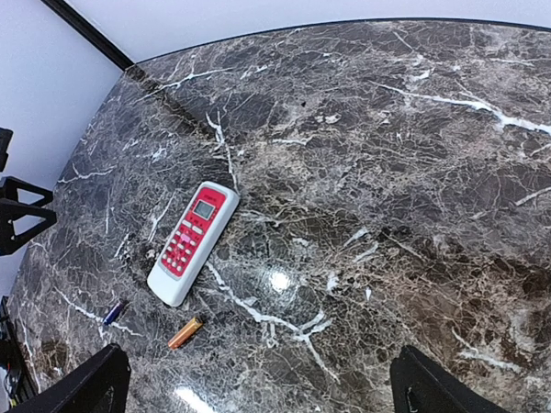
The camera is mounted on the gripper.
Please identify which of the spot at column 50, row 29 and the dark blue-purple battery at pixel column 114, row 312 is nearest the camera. The dark blue-purple battery at pixel column 114, row 312 is the nearer one.
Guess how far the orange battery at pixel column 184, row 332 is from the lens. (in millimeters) About 270 millimeters.
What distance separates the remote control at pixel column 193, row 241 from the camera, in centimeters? 30.2 centimeters, roughly.
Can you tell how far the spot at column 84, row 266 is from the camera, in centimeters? Close to 42.1 centimeters.
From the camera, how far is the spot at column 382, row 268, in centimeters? The spot at column 382, row 268 sits about 22.6 centimeters away.
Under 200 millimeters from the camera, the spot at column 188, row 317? No
